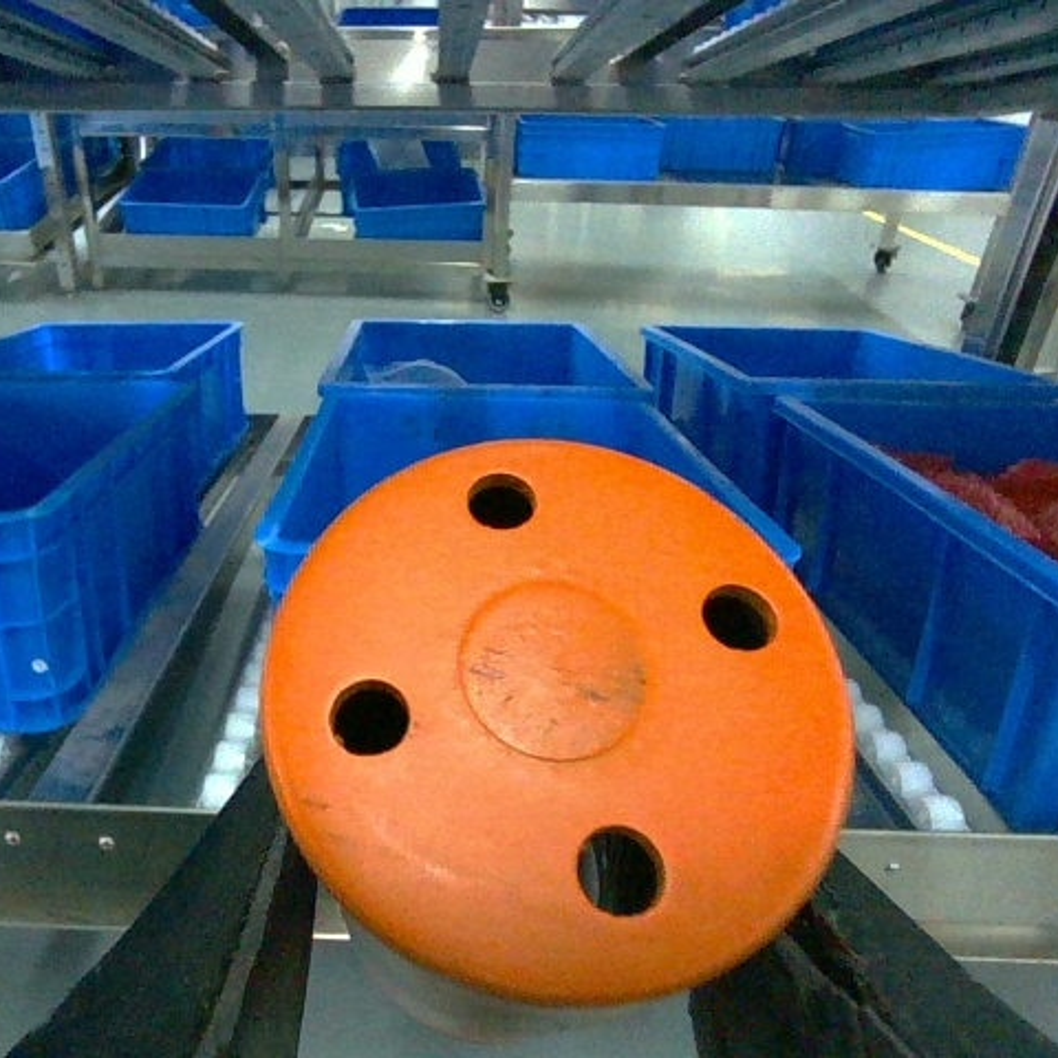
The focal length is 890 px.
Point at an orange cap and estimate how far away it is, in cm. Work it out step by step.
Location: (558, 717)
Edges: (557, 441), (557, 1003)
Apparent size = 1003 − 441 = 562 px
Real size ≈ 4.2 cm
Distance from the camera = focal length × real size / apparent size = 890 × 4.2 / 562 = 6.7 cm
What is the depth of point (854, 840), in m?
0.509
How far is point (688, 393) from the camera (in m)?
1.109
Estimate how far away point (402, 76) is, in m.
1.103
